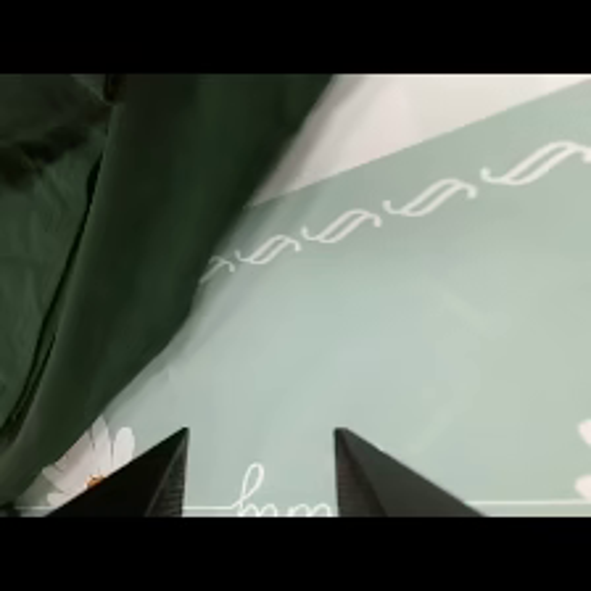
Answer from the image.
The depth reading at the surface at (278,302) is 26.1 centimetres.
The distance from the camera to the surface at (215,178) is 24.3 centimetres.
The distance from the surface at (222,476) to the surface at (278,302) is 9.9 centimetres.
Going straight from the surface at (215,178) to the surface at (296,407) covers 10.5 centimetres.
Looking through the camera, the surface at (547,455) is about 21.9 centimetres away.
